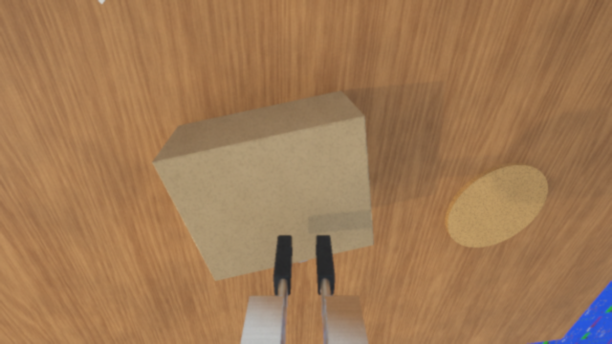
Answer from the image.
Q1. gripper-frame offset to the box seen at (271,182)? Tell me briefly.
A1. That's 0.017m left, 0.031m up and 0.012m forward.

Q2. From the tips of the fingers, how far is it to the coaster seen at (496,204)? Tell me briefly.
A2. It's 0.184m.

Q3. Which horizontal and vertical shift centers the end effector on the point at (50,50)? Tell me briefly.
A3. That's 0.130m left and 0.090m up.

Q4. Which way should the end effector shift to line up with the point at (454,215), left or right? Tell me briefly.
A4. Right for the point at (454,215).

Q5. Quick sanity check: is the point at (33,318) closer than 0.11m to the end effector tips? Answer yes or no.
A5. No.

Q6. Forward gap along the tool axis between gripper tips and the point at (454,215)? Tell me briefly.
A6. 0.076m forward.

